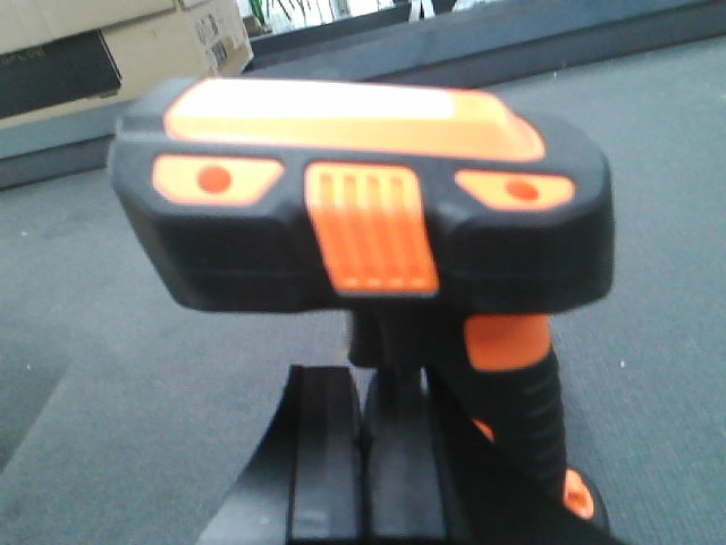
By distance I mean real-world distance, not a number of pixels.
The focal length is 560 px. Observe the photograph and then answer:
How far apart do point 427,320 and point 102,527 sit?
224 millimetres

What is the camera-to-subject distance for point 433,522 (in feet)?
0.24

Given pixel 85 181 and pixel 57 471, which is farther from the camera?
pixel 85 181

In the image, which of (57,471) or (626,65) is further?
(626,65)

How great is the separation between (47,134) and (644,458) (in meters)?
0.77

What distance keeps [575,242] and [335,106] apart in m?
0.06

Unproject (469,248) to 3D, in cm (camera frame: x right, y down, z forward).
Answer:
(2.2, -0.2, 11.9)

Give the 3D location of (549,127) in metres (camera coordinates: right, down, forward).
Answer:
(0.047, -0.033, 0.145)

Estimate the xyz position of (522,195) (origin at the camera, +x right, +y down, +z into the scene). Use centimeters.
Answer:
(3.4, -1.3, 12.2)

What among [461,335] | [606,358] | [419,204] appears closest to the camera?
[419,204]

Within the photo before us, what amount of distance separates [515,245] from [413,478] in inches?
2.20

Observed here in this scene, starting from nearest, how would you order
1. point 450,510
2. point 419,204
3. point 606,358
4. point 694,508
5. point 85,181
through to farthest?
1. point 450,510
2. point 419,204
3. point 694,508
4. point 606,358
5. point 85,181

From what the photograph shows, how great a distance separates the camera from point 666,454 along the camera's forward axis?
0.785 ft

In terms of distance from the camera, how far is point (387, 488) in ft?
0.26

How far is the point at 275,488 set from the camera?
7.8 centimetres

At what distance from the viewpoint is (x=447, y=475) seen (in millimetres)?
84

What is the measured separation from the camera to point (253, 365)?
348 millimetres

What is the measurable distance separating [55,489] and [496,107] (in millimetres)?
298

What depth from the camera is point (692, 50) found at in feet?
2.11

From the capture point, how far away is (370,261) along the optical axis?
0.400ft

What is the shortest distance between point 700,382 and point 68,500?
316mm

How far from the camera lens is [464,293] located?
12.2 centimetres

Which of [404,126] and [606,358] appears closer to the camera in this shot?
[404,126]
